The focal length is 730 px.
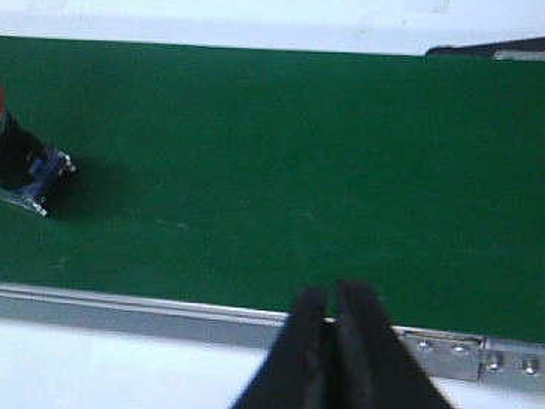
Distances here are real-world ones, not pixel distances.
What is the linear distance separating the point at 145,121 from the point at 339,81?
10.6 centimetres

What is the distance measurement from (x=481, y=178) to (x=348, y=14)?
0.192 metres

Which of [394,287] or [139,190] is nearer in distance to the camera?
[394,287]

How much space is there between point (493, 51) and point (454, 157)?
7.7 centimetres

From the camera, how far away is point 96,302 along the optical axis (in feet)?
1.198

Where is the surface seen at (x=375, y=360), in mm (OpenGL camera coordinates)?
(12, -18, -89)

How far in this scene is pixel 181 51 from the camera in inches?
16.18

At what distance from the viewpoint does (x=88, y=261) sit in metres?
0.365

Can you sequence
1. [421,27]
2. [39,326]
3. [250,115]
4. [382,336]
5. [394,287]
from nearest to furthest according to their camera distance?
[382,336] < [394,287] < [250,115] < [39,326] < [421,27]

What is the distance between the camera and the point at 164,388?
406 millimetres

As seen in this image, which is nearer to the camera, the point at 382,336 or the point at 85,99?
the point at 382,336

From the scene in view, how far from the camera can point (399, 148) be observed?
361 millimetres

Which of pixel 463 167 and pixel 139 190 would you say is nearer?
pixel 463 167

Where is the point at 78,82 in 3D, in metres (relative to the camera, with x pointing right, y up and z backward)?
(-0.107, 0.068, -0.414)

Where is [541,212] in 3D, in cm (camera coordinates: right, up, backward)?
(12.4, -0.4, -33.3)

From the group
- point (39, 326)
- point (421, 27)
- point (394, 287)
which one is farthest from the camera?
point (421, 27)

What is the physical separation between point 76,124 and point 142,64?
4.8cm

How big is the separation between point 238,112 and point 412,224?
111 millimetres

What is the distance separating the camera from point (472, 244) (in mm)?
333

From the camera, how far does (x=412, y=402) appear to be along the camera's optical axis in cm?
8.0

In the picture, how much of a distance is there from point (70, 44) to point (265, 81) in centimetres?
11.9

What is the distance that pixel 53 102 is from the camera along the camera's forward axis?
41.2 cm

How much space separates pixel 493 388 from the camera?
372 millimetres
